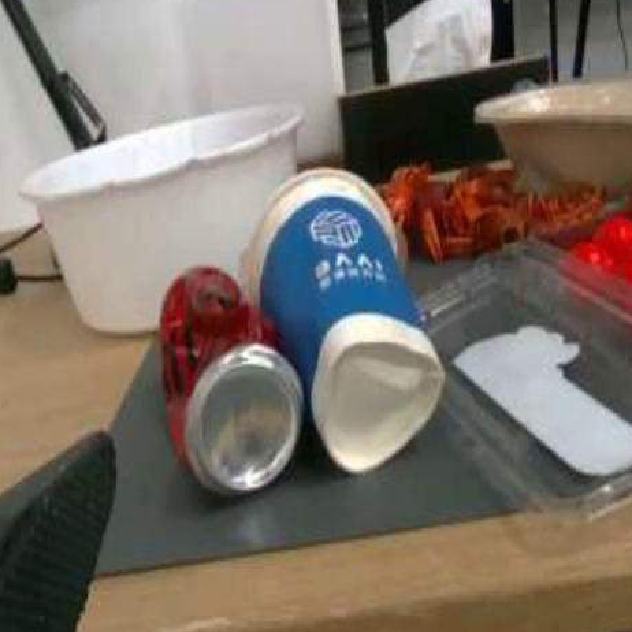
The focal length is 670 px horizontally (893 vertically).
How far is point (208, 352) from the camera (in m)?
0.35
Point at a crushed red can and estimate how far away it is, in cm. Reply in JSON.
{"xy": [231, 386], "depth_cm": 28.4}
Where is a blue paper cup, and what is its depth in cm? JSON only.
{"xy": [323, 272], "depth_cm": 31.0}
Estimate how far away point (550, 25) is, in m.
2.35
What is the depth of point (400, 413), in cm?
30.0
